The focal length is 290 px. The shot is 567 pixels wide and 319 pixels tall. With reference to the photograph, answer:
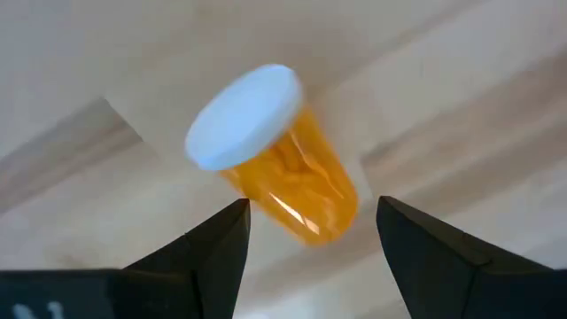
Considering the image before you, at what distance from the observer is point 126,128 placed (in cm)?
11.7

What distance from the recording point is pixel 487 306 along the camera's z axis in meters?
0.054

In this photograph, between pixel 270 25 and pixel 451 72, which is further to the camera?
pixel 451 72

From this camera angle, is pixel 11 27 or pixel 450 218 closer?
pixel 11 27

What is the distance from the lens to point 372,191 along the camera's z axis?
0.546ft

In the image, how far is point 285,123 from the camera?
0.107 meters

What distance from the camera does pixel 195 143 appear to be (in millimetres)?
115

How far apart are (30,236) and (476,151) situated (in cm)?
23.8

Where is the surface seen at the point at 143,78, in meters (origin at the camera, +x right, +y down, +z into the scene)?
(-0.054, -0.031, 0.107)

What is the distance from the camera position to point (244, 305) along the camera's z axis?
20.8cm

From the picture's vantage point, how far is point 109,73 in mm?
104

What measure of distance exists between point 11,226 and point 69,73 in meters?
0.085

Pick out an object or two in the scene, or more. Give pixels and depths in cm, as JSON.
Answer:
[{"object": "large orange bottle", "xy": [279, 155], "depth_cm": 10.9}]

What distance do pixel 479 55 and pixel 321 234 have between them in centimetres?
10.8

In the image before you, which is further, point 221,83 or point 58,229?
point 58,229

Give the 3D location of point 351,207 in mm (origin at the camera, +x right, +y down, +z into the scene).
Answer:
(27, 20, 123)

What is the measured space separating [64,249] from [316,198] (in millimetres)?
134

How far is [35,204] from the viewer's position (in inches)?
5.04
